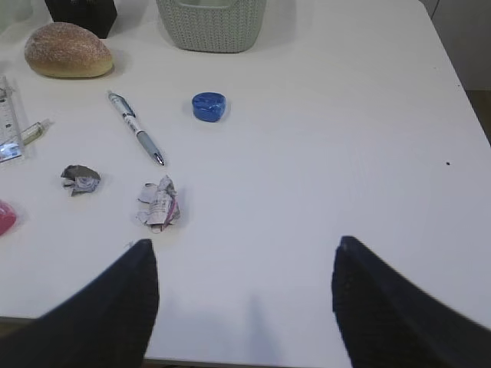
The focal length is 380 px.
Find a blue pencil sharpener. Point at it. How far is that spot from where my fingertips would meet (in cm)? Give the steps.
Where the fingertips would meet: at (243, 248), depth ≈ 12.1 cm
Blue pencil sharpener: at (209, 103), depth ≈ 46.4 cm
Ahead = object depth - fingertip depth = 46.4 - 12.1 = 34.3 cm
Right of the fingertips ≈ -4.5 cm
Down from the fingertips ≈ -10.6 cm
Total distance = √(ahead² + right² + down²) = √(34.3² + (-4.5)² + (-10.6)²) = 36.2 cm
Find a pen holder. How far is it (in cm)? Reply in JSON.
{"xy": [94, 15], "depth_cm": 54.6}
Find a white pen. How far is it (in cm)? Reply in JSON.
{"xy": [116, 100], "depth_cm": 47.5}
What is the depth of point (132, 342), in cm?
9.5
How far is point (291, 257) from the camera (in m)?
0.35
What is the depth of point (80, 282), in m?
0.34
